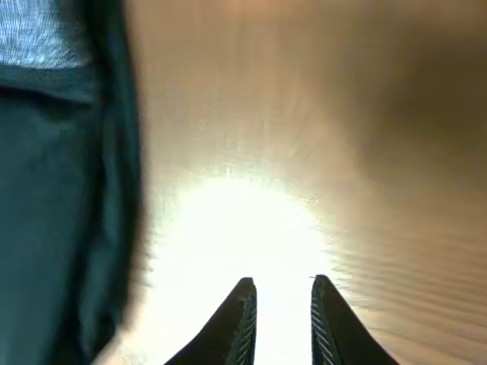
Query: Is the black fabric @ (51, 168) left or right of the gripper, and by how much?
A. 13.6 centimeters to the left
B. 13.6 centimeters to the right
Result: A.
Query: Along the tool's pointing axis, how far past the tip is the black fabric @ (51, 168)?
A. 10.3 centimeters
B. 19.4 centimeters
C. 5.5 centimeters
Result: A.
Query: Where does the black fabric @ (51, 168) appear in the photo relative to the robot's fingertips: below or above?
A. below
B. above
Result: B.
